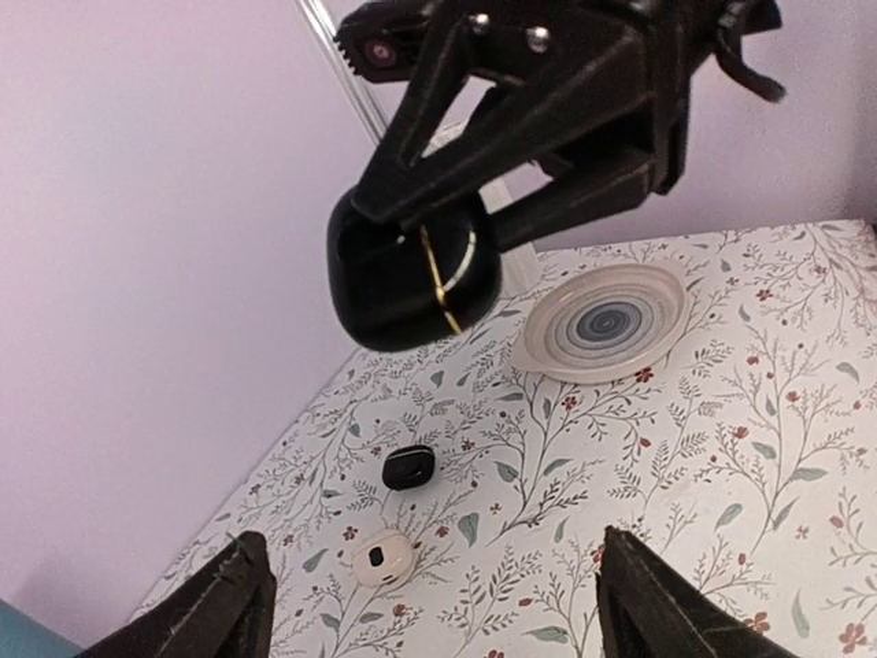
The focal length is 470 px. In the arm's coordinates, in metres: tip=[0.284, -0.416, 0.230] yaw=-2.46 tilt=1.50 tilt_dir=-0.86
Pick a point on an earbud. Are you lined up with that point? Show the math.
Earbud: at (413, 288)
Spot straight below the gripper: below the picture
Gap right in the picture ≈ 0.014 m
Gap up in the picture ≈ 0.039 m
Picture right, in the arm's axes = (cos(yaw), sin(yaw)) = (cos(-2.46), sin(-2.46)) = (-0.777, -0.630)
Picture up, in the arm's axes = (-sin(yaw), cos(yaw)) = (0.630, -0.777)
Move = gap right × picture right + gap up × picture up = 0.014 × (-0.777, -0.630) + 0.039 × (0.630, -0.777) = (0.014, -0.039) m
Goal = tip + move = (0.284, -0.416) + (0.014, -0.039) = (0.298, -0.455) m
Length of the move = √(0.014² + (-0.039)²) = 0.041 m
Lined up (within 0.02 m)? 0.041 ≥ 0.02, so no
